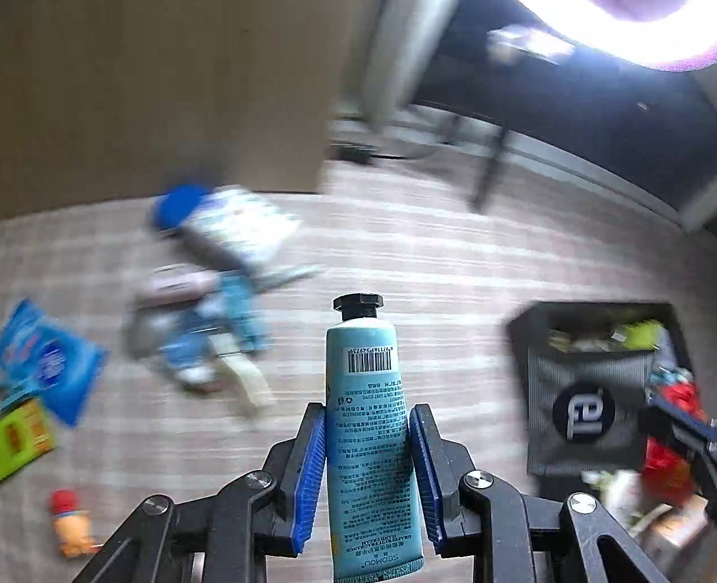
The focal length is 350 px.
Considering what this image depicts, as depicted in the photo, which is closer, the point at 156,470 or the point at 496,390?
the point at 156,470

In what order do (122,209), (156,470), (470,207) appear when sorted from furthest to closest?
(470,207) → (122,209) → (156,470)

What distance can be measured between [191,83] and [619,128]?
2.073ft

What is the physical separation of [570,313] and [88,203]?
18.77 inches

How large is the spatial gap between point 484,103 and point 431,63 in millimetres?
107

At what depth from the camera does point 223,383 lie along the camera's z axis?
0.728ft

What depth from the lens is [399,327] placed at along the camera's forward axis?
27.6cm

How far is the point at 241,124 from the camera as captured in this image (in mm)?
249

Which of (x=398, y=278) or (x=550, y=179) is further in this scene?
(x=550, y=179)

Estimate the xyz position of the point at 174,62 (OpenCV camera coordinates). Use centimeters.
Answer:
(-13.8, -17.5, 19.2)

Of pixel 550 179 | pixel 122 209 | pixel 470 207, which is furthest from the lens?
pixel 550 179

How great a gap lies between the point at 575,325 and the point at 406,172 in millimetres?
241

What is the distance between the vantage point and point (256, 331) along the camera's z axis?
235 mm

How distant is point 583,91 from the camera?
377mm

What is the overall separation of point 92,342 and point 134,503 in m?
0.123

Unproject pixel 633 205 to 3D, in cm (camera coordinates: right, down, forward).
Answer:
(56.9, -19.6, 54.4)

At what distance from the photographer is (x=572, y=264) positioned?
1.241 ft

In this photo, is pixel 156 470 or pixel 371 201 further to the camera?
pixel 371 201

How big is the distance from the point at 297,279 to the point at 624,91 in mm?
570

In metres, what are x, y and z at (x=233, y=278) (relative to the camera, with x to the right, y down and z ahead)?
(-0.087, -0.010, 0.232)

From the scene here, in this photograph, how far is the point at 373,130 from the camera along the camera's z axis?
1.274ft

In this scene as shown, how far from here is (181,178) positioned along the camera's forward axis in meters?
0.274

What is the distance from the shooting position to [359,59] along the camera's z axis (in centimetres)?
33.1
